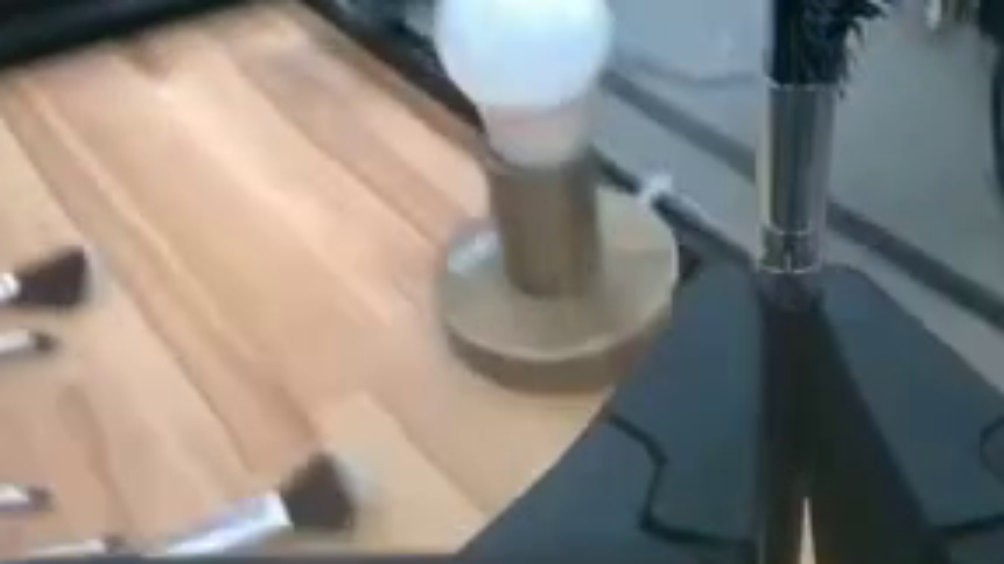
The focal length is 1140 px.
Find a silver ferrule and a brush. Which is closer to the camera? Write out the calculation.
Silver ferrule: pixel (799, 103), depth ~ 9.7 cm
Brush: pixel (47, 282), depth ~ 45.4 cm
Depths: 9.7 < 45.4
Closer to the camera: silver ferrule
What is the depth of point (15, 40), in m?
0.600
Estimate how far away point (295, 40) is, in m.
0.639
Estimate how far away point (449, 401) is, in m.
0.411
